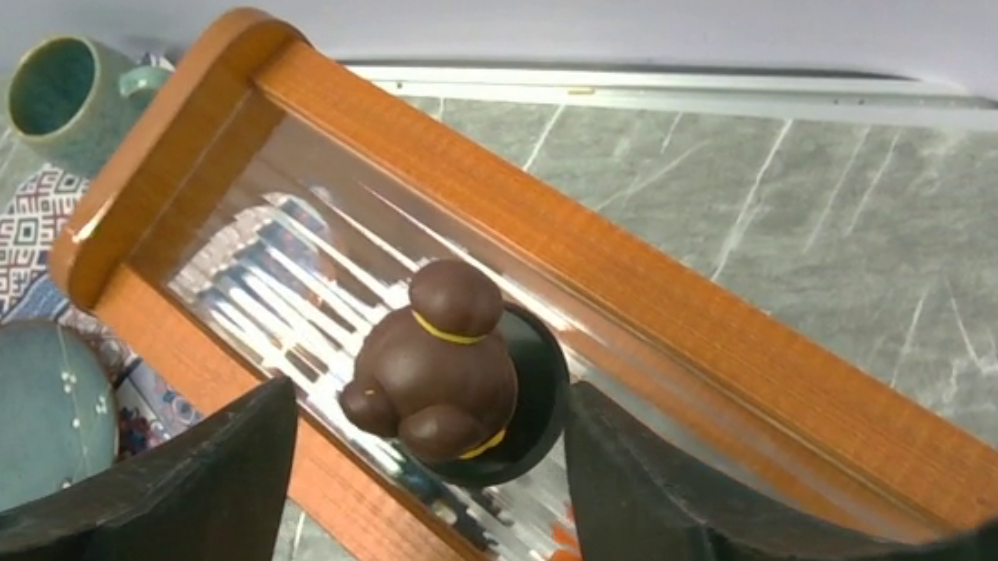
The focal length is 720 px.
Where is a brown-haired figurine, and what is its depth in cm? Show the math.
Pixel: (434, 382)
Endpoints: (404, 446), (489, 277)
Size in the image = √((489 − 404)² + (446 − 277)²) = 189 px
Physical size ≈ 3.4 cm
Distance = focal length × physical size ÷ size in the image = 720 × 3.4 ÷ 189 = 13.0 cm
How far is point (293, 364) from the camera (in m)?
0.20
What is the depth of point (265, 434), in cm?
12.8
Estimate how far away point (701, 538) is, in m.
0.07
